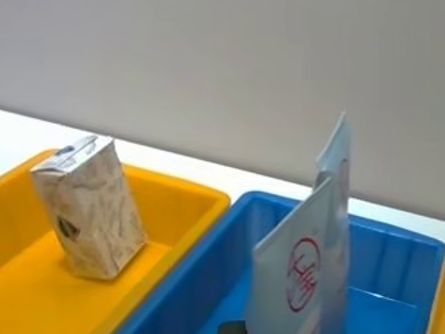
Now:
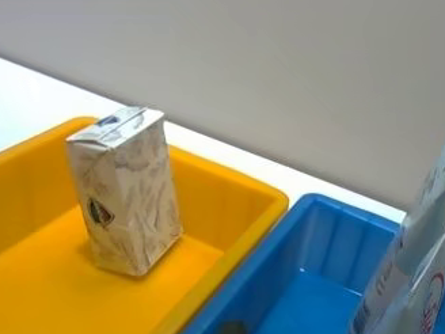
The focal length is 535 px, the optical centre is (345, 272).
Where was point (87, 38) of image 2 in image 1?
[54, 77]
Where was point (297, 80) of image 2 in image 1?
[242, 92]
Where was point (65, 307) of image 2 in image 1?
[48, 311]
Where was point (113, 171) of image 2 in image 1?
[72, 192]
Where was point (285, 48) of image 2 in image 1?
[226, 65]
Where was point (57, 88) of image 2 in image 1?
[33, 126]
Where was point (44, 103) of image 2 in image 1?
[22, 141]
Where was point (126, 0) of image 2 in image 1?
[83, 40]
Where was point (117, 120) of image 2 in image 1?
[72, 149]
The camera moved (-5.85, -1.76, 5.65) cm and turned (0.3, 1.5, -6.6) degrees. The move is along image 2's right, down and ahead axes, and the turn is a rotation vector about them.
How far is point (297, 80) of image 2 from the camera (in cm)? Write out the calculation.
Same point in image 1: (242, 92)
Lens distortion: small
With the camera's turn undone = (242, 92) rotated by (-0.3, -1.5, 6.6) degrees = (249, 83)
Shift in x = 249 - 297 = -48 px
Pixels from centre = 249 - 345 = -96 px
Depth = (focal length * move right - pixels from centre * move ahead) / shift = (535 * (-5.85) - (-96) * 5.65) / (-48) = (-3129.75 - (-542.4)) / (-48) = -2587.35 / (-48) = 53.9 cm
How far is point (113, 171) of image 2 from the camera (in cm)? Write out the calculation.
Same point in image 1: (72, 192)
Lens distortion: small
With the camera's turn undone = (72, 192) rotated by (-0.3, -1.5, 6.6) degrees = (65, 162)
Shift in x = 65 - 113 = -48 px
Pixels from centre = 65 - 345 = -280 px
Depth = (focal length * move right - pixels from centre * move ahead) / shift = (535 * (-5.85) - (-280) * 5.65) / (-48) = (-3129.75 - (-1582)) / (-48) = -1547.75 / (-48) = 32.2 cm
